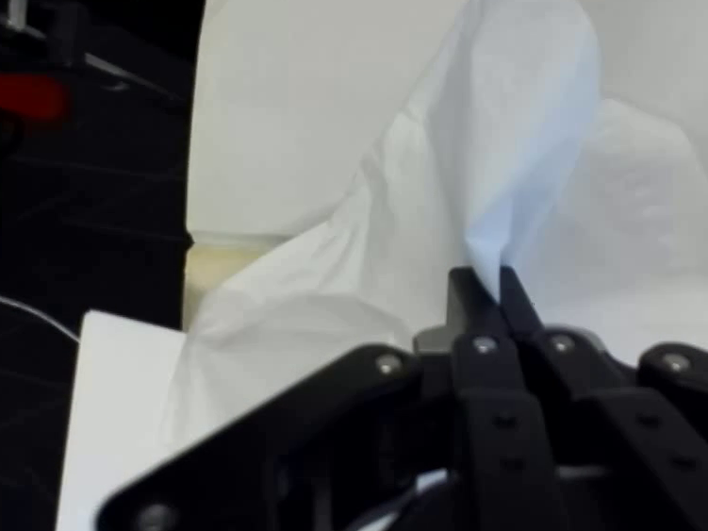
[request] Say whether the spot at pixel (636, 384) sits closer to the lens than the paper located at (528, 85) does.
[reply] Yes.
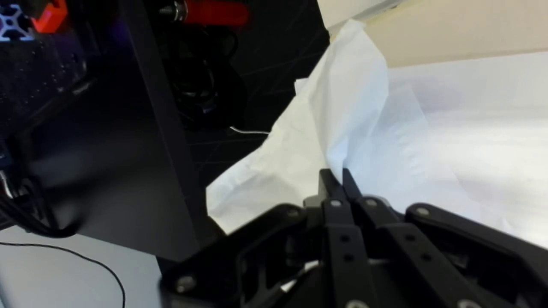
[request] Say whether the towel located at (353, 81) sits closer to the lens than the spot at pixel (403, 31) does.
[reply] Yes.
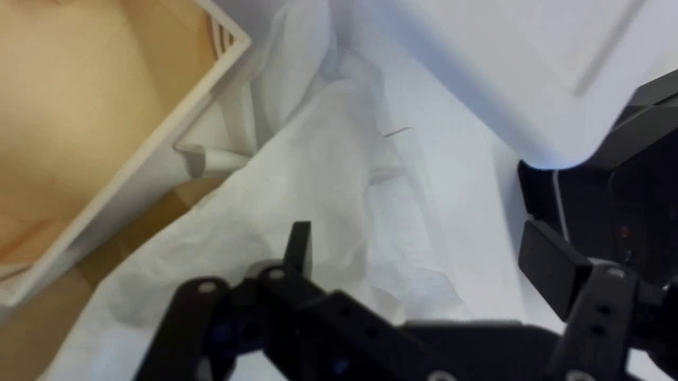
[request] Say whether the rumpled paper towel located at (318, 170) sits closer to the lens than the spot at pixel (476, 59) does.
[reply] No.
